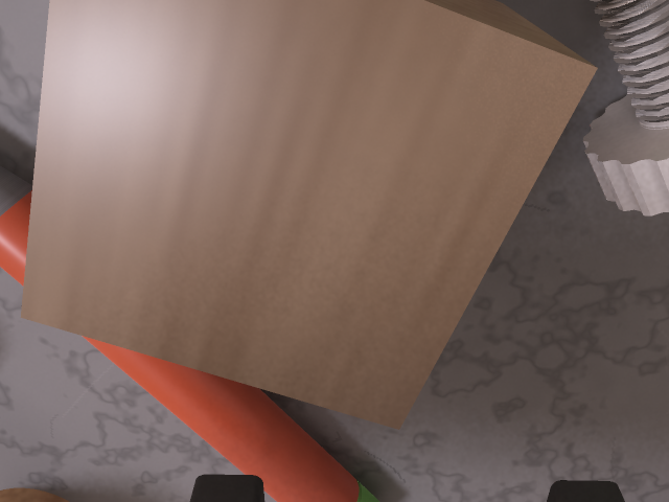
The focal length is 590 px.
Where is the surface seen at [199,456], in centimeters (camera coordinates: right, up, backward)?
(-2.9, -4.3, -12.6)

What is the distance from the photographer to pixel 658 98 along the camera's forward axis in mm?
70

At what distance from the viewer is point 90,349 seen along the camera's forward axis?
0.114m

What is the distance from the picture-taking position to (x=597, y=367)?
0.108 m

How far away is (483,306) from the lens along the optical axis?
10.3cm

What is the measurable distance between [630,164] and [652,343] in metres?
0.050

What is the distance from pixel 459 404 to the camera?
4.51 inches

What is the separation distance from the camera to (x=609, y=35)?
0.070m

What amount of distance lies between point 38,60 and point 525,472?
116 mm

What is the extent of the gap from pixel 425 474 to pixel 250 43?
0.342 ft

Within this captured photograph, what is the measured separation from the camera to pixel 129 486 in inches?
5.22

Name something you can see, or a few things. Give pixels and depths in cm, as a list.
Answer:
- block (286, 182): 5.1 cm
- marker (179, 388): 10.0 cm

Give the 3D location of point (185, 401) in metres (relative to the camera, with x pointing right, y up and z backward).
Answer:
(-0.025, -0.025, -0.101)

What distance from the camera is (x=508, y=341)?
107mm
